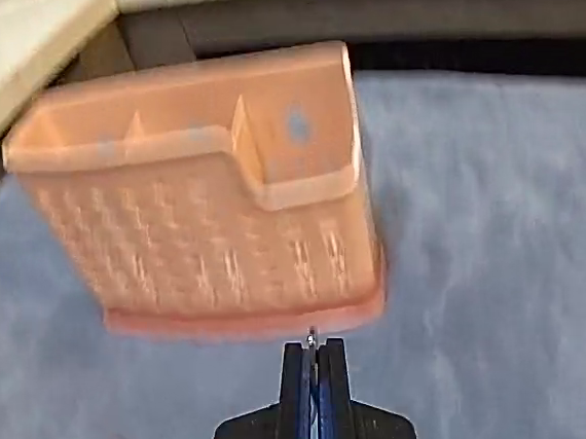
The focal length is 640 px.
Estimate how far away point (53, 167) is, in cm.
30.7
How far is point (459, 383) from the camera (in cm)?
32.9
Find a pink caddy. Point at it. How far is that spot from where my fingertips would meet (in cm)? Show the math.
Where the fingertips would meet: at (321, 382), depth ~ 12.9 cm
Pink caddy: at (208, 198), depth ~ 31.4 cm
Ahead = object depth - fingertip depth = 31.4 - 12.9 = 18.5 cm
Right of the fingertips ~ -5.5 cm
Down from the fingertips ~ -4.0 cm
Distance = sqrt(ahead**2 + right**2 + down**2) = sqrt(18.5**2 + (-5.5)**2 + (-4.0)**2) = 19.7 cm
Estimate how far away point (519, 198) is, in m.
0.421
